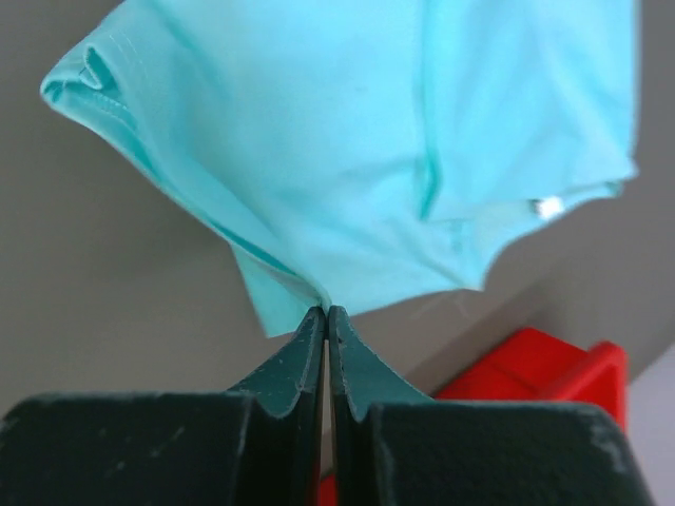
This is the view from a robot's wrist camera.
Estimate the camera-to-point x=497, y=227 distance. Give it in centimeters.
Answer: Point x=497, y=227 sits about 30.6 cm away.
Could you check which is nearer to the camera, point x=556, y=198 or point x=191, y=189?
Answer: Point x=191, y=189, it seems.
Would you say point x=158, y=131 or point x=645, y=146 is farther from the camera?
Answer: Point x=645, y=146, it's more distant.
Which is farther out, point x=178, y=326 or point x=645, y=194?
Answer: Point x=645, y=194, I'd say.
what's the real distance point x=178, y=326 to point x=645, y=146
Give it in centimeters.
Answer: Straight line: 41.9 cm.
